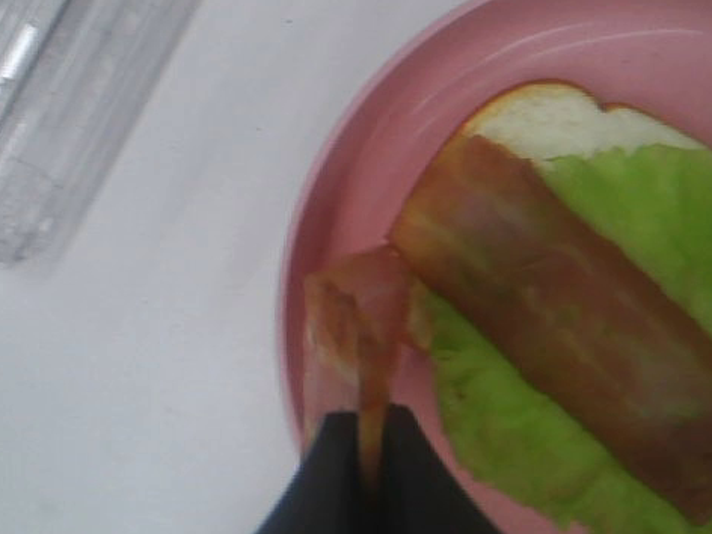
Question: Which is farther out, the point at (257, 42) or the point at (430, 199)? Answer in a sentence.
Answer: It would be the point at (257, 42).

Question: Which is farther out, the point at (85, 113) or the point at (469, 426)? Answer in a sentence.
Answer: It would be the point at (85, 113).

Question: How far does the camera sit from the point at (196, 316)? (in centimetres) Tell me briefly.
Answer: Around 26.2 cm.

